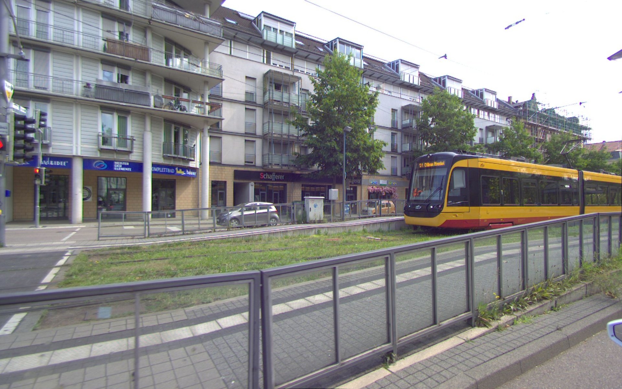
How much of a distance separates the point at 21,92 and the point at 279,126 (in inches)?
683

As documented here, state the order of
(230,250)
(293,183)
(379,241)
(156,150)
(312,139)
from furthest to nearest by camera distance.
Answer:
(293,183), (312,139), (156,150), (379,241), (230,250)

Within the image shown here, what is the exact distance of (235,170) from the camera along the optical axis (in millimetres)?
27949

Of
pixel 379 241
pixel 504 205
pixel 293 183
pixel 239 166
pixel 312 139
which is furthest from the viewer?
pixel 293 183

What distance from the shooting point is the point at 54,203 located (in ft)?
74.3

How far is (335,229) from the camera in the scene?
13.3 metres

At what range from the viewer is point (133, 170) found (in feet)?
78.4

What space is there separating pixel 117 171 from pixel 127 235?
14.8 metres

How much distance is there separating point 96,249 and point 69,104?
15.1 m

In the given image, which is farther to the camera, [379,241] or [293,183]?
[293,183]

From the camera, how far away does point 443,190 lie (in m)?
13.4

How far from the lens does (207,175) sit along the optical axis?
26708 millimetres

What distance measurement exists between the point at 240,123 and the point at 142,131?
29.6 feet

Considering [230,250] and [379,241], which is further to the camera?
[379,241]

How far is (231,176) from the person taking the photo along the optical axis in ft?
91.4

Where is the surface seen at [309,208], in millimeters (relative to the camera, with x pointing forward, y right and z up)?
(14951, -161, -524)

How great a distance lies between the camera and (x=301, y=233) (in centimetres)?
1211

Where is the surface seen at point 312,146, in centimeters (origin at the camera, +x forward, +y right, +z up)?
(2659, -5, 404)

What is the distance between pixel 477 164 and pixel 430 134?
22.4 m

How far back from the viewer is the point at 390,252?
870 centimetres

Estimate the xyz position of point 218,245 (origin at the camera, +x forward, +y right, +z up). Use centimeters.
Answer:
(912, -272, -134)

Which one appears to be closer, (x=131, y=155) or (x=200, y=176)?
(x=131, y=155)

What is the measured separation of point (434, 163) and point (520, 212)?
18.2ft
